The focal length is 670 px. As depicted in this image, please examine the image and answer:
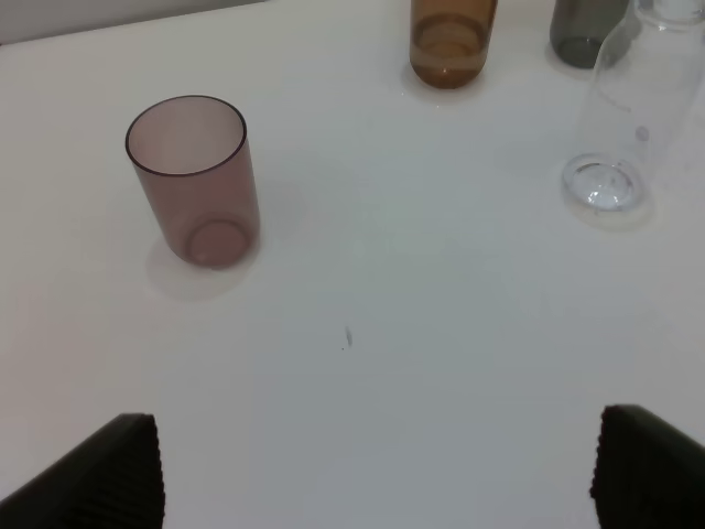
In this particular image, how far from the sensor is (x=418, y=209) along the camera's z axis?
1.575 ft

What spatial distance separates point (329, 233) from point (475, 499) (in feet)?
0.66

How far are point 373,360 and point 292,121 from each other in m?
0.23

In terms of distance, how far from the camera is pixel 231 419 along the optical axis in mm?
380

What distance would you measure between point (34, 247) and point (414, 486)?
302 millimetres

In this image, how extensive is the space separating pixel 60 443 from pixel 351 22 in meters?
0.45

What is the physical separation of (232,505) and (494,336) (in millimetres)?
179

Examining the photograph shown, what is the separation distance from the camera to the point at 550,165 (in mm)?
506

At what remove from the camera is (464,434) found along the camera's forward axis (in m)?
0.37

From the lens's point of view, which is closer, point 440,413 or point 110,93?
point 440,413

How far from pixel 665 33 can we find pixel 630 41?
0.02 metres

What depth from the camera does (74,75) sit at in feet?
1.94

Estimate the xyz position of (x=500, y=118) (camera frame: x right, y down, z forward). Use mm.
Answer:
(120, -114, 542)

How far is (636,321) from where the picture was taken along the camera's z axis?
0.41 meters

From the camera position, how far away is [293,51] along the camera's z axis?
0.61 meters

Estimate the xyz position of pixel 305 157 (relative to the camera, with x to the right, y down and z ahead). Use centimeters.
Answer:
(-3.5, -8.0, 51.9)

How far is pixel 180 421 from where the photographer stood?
1.247ft

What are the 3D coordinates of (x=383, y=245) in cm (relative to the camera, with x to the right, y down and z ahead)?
(2.2, -1.0, 45.9)

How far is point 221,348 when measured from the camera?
1.344 ft

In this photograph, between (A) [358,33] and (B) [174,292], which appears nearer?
(B) [174,292]

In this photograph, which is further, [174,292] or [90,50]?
[90,50]
